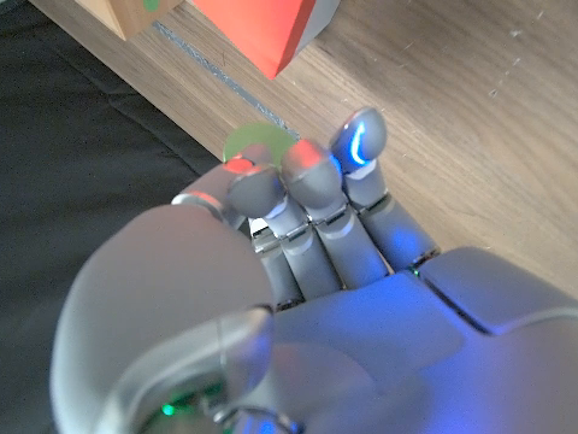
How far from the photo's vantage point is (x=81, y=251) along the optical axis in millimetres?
543

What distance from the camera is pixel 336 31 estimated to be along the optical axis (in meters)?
0.24

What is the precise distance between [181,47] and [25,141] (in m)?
0.44

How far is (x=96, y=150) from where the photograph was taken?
1.973 ft

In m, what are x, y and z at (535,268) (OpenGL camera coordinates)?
(0.269, -0.051, -0.286)

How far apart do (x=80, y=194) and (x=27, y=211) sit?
0.312ft

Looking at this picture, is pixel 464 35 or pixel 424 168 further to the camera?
pixel 424 168

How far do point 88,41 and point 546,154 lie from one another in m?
0.81

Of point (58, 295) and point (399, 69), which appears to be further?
point (58, 295)

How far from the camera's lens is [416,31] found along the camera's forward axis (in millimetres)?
200

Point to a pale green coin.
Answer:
(251, 138)

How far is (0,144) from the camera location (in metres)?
0.57

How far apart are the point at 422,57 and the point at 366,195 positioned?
173 mm

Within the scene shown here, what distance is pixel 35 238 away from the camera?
0.54 m

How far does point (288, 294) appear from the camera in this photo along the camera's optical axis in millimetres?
109

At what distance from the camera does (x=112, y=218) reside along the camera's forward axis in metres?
0.57

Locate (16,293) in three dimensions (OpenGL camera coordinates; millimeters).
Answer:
(-506, -131, -506)

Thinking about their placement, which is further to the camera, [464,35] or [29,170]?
[29,170]
